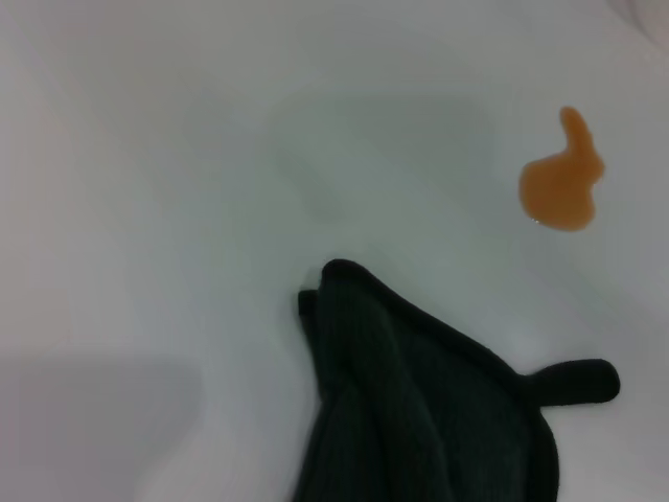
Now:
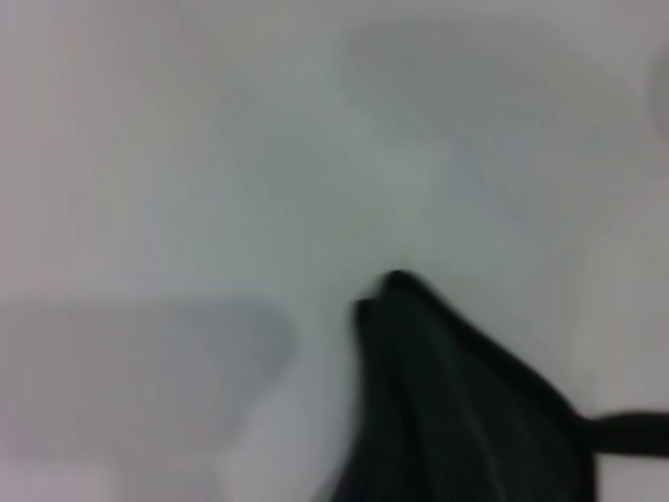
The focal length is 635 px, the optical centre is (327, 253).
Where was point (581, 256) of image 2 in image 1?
[548, 63]
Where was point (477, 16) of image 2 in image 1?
out of view
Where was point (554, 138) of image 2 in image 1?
out of view
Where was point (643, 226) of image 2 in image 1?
[594, 53]
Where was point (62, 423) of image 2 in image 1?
[147, 90]
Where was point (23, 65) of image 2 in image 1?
out of view
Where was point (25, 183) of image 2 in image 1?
out of view
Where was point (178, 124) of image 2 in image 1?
out of view
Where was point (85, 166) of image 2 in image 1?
out of view
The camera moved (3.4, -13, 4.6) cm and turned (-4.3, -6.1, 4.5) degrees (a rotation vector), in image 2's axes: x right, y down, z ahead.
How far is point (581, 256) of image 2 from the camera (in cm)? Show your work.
In image 1: (548, 63)
Lens distortion: small
With the camera's turn undone = (548, 63) rotated by (4.3, 6.1, -4.5) degrees = (615, -21)
Disparity in y = -21 - 256 = -277 px
Pixels from centre = -21 - 253 = -274 px
Depth = (focal length * move down - pixels from centre * move ahead) / disparity = (635 * (-13) - (-274) * 4.6) / (-277) = (-8255 - (-1260.4)) / (-277) = -6994.6 / (-277) = 25.3 cm
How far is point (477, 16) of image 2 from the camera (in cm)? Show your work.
In image 1: out of view, so can't triangulate
Depth ≈ 28.7 cm
